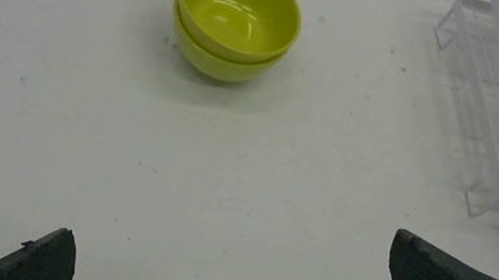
depth of the lime-green bowl located at (239, 10)
Reply in plain English. Answer: The lime-green bowl located at (239, 10) appears at a camera distance of 505 mm.
